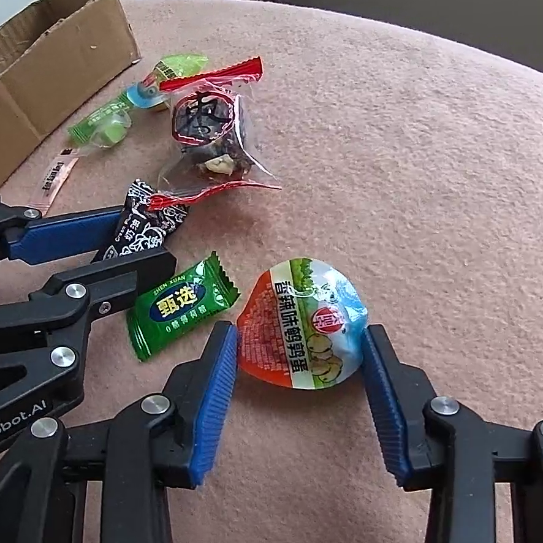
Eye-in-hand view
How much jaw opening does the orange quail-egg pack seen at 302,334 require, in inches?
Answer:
About 1.6 inches
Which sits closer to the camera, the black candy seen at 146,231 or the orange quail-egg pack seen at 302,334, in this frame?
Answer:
The orange quail-egg pack
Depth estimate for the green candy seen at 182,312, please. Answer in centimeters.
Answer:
About 13.2 centimeters
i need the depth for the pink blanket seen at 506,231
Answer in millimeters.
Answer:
About 138 millimeters
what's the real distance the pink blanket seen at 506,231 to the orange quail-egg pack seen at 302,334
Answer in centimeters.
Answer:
About 9.4 centimeters
